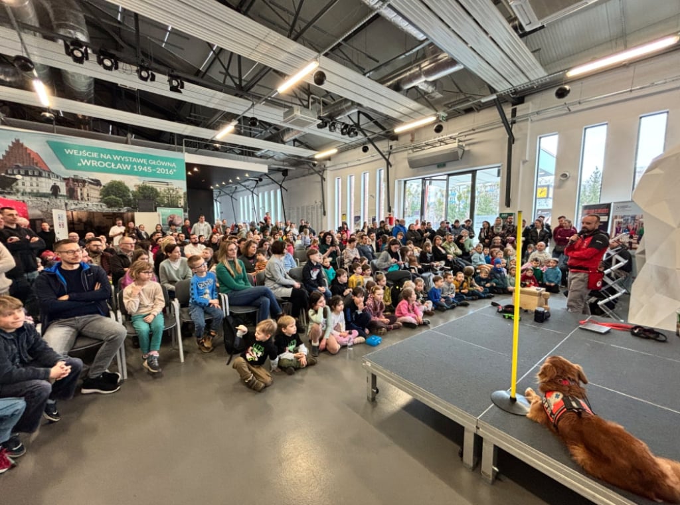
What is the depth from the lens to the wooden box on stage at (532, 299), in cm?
304.1
